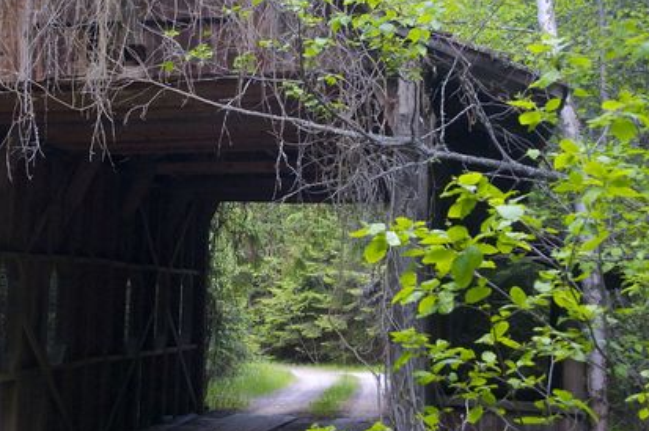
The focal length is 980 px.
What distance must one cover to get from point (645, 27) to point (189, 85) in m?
3.21

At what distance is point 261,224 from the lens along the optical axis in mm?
16002

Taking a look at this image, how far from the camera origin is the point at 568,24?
38.4 ft

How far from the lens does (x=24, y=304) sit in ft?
30.1

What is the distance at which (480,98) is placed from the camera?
29.3 feet

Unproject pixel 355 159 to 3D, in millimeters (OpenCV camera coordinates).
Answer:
(214, -392, 6864)

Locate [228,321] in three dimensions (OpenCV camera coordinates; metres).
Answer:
(-1.89, 2.06, 19.30)

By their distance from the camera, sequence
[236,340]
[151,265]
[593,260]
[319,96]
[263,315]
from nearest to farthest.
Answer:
[593,260]
[319,96]
[151,265]
[236,340]
[263,315]

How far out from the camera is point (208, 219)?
13960 mm

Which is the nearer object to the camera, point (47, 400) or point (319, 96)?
point (319, 96)

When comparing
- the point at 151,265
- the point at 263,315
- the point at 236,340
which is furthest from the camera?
the point at 263,315

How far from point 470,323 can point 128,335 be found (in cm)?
418

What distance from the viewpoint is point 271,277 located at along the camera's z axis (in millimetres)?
23865

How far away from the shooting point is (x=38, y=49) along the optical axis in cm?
717

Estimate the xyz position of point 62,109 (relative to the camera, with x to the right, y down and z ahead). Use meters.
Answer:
(-2.21, -0.89, 8.06)

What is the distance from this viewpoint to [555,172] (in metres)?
4.53

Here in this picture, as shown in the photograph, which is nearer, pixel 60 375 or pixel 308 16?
pixel 308 16

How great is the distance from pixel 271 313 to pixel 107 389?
49.7 ft

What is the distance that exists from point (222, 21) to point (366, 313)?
2.44 meters

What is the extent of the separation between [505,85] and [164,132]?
3352mm

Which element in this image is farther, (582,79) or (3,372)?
(3,372)

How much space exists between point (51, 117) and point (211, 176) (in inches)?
181

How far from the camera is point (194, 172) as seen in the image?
11874 millimetres
